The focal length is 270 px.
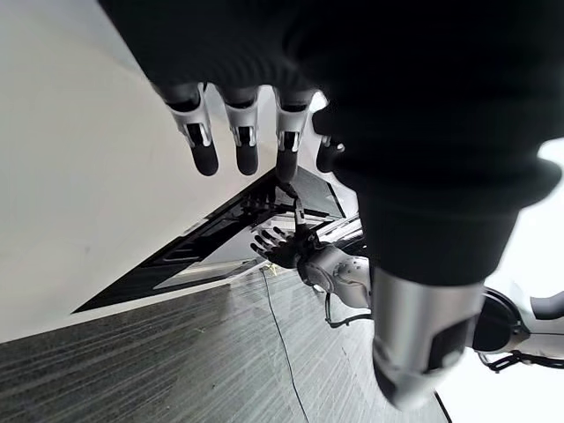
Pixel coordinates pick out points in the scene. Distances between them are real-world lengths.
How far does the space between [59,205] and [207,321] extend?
2.743 ft

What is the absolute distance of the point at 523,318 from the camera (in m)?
0.296

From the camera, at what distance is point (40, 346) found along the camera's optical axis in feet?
1.948

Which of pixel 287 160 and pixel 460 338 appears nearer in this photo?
pixel 460 338

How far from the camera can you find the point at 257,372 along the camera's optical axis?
3.516ft

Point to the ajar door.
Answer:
(220, 238)

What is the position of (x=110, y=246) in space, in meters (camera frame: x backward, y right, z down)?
(-0.362, -0.229, 0.024)

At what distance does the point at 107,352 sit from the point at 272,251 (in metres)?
0.540

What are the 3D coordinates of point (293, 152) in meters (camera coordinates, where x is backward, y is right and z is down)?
(-0.165, 0.004, -0.045)

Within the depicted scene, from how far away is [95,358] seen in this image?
66.7 cm

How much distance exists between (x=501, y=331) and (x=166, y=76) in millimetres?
387

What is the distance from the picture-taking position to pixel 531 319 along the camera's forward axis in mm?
295

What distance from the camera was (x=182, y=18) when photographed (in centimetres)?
5.5

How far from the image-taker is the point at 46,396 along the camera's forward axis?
0.560 m

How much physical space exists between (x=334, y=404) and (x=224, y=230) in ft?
4.202

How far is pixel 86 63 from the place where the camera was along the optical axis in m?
0.128

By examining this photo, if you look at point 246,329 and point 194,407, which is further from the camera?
point 246,329

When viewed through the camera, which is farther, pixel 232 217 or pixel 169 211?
pixel 232 217
